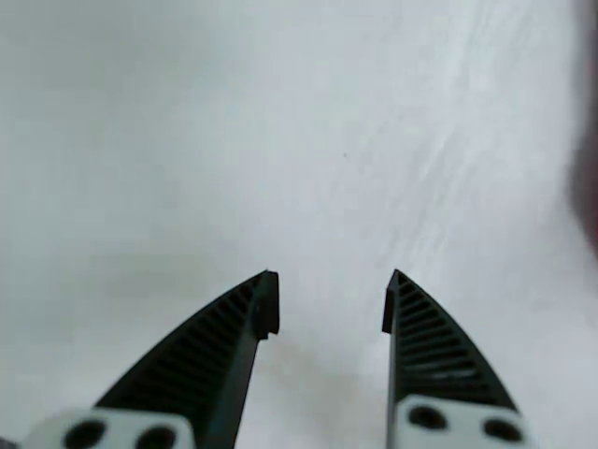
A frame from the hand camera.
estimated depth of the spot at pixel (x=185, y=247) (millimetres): 261
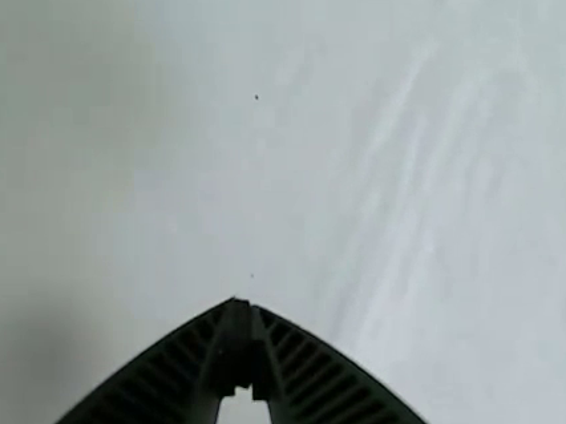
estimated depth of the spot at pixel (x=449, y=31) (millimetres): 201
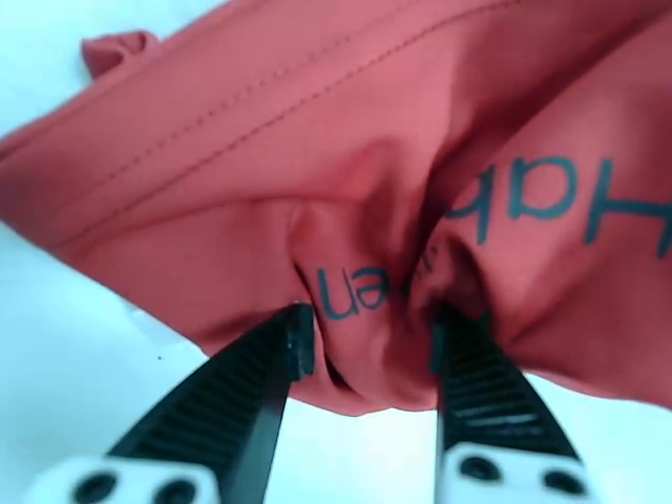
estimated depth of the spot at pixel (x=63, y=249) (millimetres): 128
